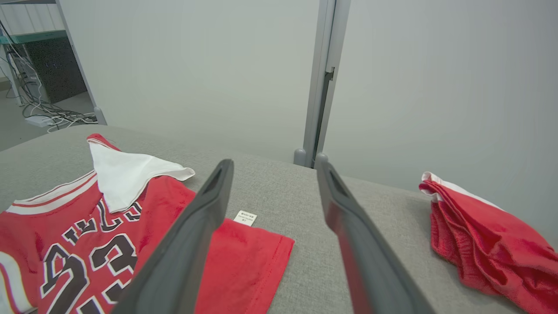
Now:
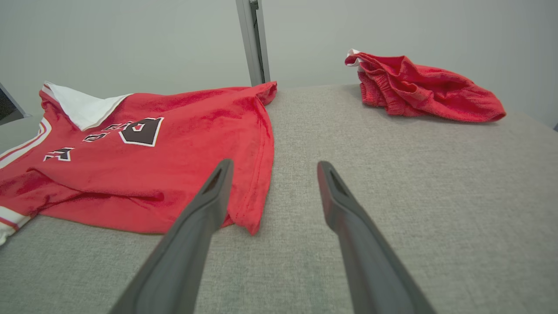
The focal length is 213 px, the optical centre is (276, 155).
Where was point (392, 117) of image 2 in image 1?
[465, 288]
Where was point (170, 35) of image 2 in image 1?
[242, 81]
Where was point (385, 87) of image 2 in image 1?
[465, 252]
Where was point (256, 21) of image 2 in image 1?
[325, 93]
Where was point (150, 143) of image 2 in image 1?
hidden
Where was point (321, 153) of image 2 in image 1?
out of view
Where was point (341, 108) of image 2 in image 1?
[405, 247]
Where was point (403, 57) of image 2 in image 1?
[498, 237]
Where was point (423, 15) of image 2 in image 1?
[509, 128]
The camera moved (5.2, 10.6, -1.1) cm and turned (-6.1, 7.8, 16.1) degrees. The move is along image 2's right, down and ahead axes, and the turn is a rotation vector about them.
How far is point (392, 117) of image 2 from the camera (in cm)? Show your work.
Same point in image 1: (465, 288)
Lens distortion: too large to triangulate
Estimated depth ≈ 26.1 cm
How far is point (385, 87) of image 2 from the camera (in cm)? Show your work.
Same point in image 1: (465, 252)
Lens distortion: too large to triangulate
Estimated depth ≈ 25.6 cm
